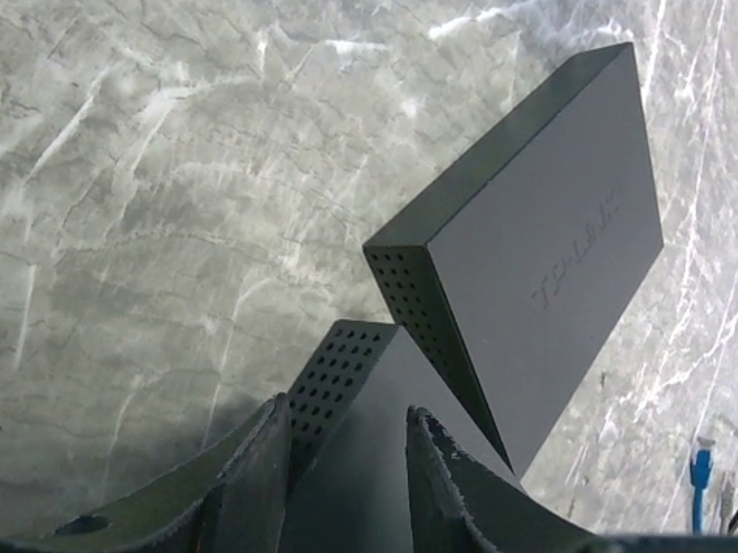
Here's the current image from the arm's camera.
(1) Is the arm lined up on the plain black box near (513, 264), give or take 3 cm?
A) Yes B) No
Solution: B
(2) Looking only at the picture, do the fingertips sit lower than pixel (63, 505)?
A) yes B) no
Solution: B
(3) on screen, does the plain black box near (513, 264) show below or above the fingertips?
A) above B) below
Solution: A
